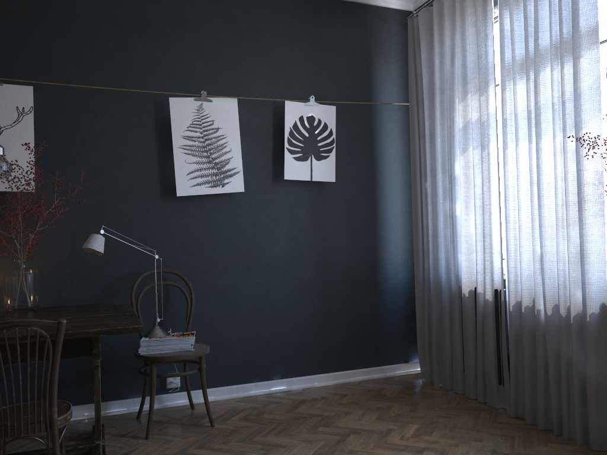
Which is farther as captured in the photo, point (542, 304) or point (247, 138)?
point (247, 138)

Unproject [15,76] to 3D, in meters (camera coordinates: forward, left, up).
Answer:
(3.24, 1.78, 0.99)

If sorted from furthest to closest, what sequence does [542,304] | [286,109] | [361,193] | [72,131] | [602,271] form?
[361,193], [286,109], [72,131], [542,304], [602,271]

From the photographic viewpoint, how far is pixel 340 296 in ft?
13.2

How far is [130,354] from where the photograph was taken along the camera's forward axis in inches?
136

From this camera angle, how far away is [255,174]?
12.4 feet

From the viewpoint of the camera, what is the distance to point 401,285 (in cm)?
422

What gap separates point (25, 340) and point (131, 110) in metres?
1.86

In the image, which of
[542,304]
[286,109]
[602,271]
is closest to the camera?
[602,271]

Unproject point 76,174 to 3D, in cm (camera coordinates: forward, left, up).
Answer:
(336, 145, 39)

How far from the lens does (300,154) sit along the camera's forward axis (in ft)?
12.5

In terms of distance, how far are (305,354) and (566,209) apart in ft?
6.79

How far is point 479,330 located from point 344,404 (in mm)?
1001

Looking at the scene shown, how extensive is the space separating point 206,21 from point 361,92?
1275 mm

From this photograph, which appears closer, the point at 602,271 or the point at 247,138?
the point at 602,271

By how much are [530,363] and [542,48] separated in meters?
1.74

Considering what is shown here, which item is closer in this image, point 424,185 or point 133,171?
point 133,171

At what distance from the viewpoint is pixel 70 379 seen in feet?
10.9

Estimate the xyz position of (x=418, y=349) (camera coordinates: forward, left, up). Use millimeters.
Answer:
(4002, -878, -868)

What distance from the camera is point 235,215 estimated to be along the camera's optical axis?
3730 mm

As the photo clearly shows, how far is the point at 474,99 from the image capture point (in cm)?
340

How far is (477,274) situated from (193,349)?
185 cm

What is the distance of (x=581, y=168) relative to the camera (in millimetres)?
2617
